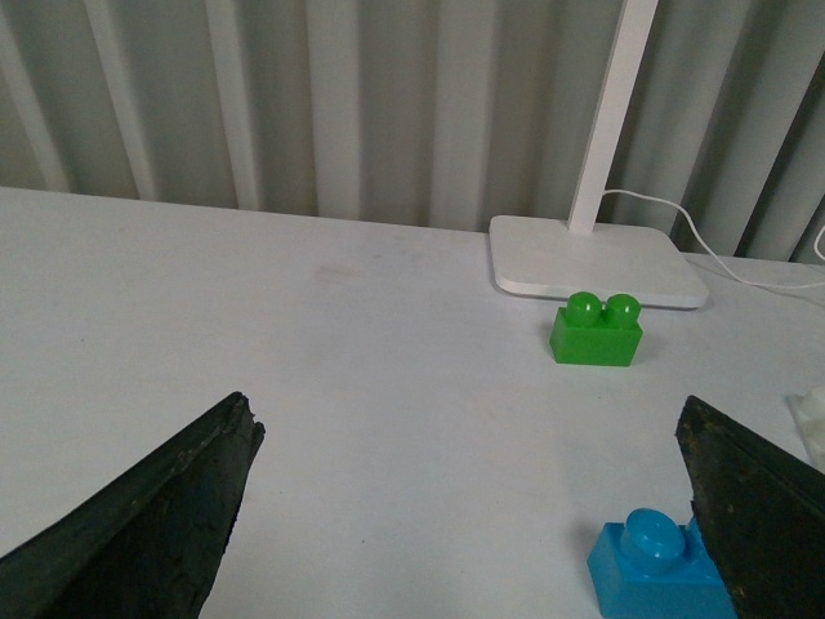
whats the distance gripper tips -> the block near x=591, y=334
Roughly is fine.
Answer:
Close to 36 centimetres.
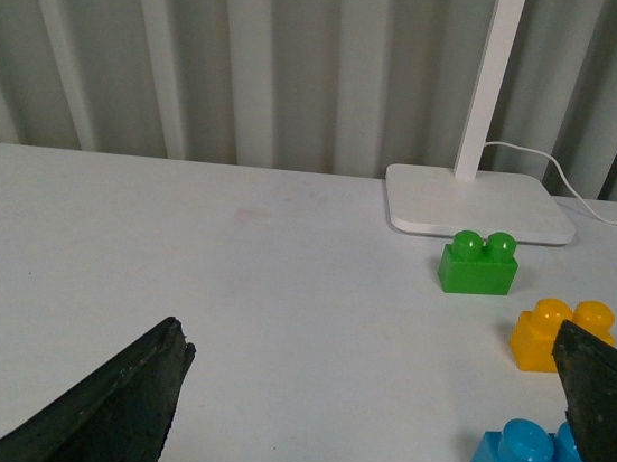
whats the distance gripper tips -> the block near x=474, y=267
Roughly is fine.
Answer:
Close to 36 centimetres.
